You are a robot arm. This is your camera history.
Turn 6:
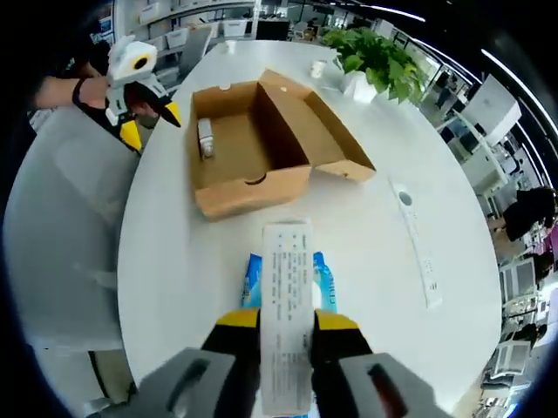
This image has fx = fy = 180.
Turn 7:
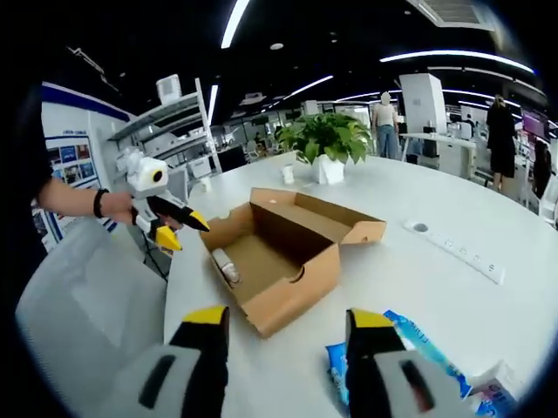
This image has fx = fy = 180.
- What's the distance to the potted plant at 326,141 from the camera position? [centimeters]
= 60.5
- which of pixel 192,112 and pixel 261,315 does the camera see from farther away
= pixel 192,112
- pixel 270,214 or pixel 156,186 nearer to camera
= pixel 156,186
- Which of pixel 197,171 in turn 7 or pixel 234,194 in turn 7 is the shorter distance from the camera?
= pixel 234,194 in turn 7
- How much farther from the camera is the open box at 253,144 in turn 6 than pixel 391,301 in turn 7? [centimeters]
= 11.4
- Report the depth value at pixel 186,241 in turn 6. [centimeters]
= 25.4
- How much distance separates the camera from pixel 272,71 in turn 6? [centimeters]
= 31.9
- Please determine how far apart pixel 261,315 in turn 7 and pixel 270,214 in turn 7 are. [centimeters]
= 23.8
